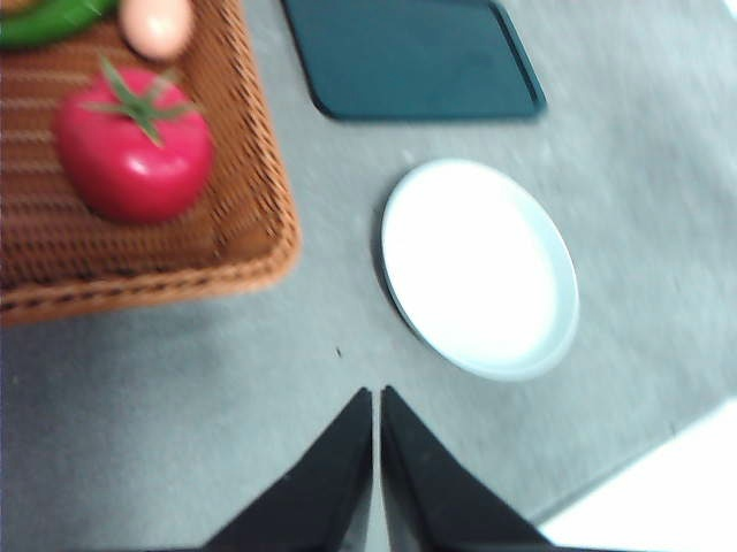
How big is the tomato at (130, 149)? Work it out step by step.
True size ≈ 7.7 cm
Opposite edges: (83, 199), (184, 93)
Size in the image = √((184 − 83)² + (199 − 93)²) = 146 px
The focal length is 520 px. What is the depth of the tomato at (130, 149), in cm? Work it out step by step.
Distance from the camera = focal length × true size ÷ size in the image = 520 × 7.7 ÷ 146 = 27.4 cm
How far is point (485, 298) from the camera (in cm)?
42.6
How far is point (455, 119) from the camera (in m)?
0.488
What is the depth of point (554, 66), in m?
0.603
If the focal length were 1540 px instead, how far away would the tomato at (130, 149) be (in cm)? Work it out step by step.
Distance from the camera = focal length × true size ÷ size in the image = 1540 × 7.7 ÷ 146 = 81.2 cm
